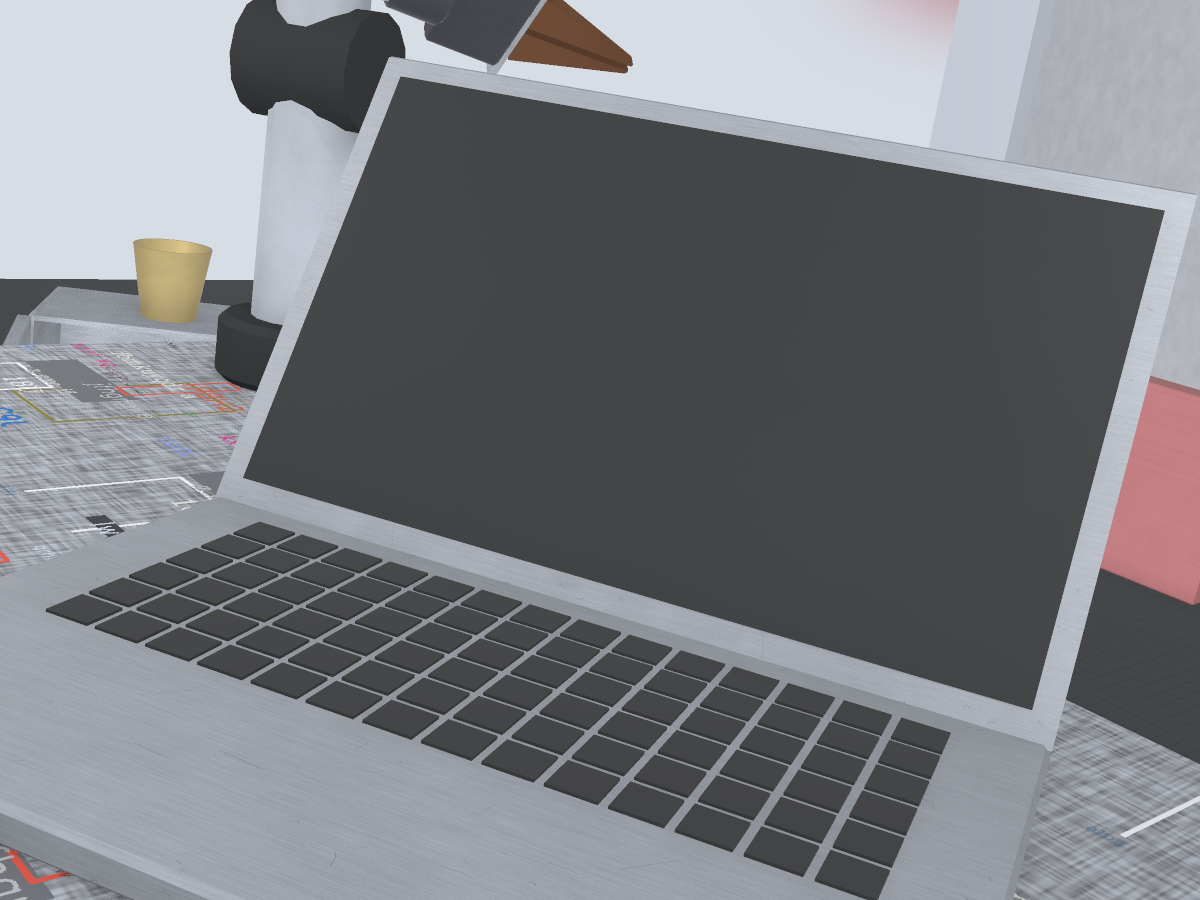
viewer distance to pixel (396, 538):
55 cm
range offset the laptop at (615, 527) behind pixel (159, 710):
12 cm
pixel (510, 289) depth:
56 cm
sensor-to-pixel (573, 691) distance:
45 cm
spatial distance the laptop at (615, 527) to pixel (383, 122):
21 cm
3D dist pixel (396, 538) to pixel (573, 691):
13 cm
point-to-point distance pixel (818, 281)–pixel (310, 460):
21 cm
